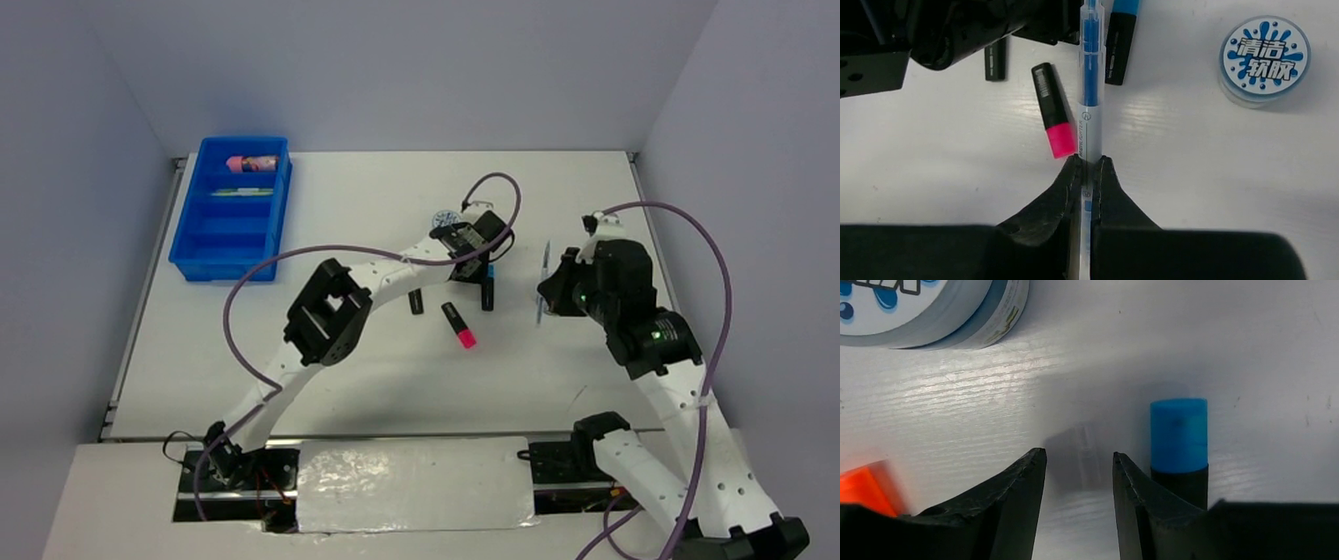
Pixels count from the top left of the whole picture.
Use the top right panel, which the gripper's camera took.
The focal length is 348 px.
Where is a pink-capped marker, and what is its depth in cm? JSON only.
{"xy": [1052, 121], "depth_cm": 36.7}
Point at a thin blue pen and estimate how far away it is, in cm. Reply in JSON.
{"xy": [1090, 70], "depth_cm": 12.2}
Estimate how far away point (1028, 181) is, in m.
0.388
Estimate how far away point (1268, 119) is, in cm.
31.6
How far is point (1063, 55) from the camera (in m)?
0.385
